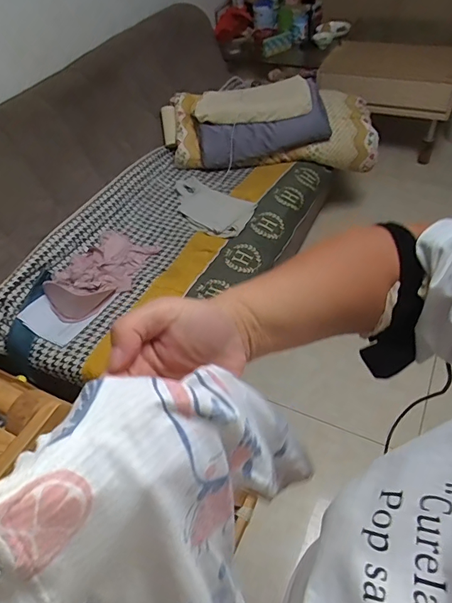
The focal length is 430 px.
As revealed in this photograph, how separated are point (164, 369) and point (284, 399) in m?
1.430

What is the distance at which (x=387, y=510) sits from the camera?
250 millimetres

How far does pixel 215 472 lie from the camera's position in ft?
0.811

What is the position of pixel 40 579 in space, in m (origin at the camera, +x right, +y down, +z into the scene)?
(-0.084, 0.126, 0.194)

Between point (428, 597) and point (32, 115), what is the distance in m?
1.848

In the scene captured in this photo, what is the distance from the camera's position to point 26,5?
1.577 metres

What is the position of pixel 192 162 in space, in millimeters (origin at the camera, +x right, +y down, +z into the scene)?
(-165, -684, 2112)

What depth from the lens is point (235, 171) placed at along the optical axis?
7.141ft

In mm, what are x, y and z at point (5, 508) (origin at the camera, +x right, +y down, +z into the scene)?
(-90, 85, 176)

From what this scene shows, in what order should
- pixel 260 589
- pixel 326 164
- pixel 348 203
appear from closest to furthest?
pixel 260 589
pixel 326 164
pixel 348 203

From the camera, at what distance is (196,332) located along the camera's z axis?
10.71 inches

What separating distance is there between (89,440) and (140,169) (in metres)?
1.908

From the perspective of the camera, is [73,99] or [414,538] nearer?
[414,538]

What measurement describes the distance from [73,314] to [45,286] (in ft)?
0.449

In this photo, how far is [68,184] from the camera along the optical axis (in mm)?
1699

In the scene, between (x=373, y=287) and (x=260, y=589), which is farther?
(x=260, y=589)

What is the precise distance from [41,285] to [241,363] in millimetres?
1405

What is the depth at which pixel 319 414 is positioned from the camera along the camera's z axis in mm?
1612

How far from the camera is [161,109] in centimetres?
215.5

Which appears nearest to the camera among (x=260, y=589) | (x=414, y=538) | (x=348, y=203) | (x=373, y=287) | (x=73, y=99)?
(x=414, y=538)

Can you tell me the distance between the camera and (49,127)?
1.659 meters

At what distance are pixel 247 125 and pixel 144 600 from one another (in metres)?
2.065

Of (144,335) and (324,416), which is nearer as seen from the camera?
(144,335)
